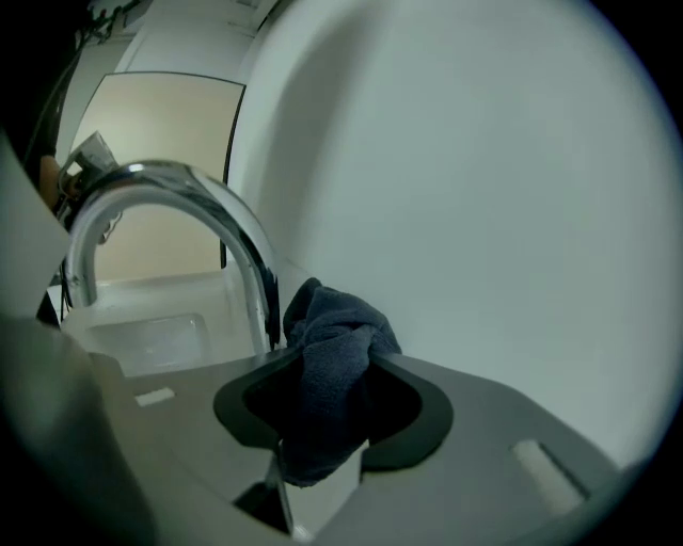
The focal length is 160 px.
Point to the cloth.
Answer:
[344, 320]

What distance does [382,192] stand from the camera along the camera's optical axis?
12.8cm

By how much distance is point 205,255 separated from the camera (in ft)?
2.15

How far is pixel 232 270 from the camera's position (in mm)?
495

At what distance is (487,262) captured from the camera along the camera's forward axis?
3.15 inches

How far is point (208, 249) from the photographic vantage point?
663 mm

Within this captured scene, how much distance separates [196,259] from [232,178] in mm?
415

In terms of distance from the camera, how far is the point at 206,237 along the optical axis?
0.65m

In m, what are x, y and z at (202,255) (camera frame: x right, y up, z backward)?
(-0.650, 0.073, -0.646)

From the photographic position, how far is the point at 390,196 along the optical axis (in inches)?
4.87

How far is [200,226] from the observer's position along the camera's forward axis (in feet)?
2.03

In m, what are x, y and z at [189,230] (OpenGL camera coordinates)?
(-0.689, 0.185, -0.588)
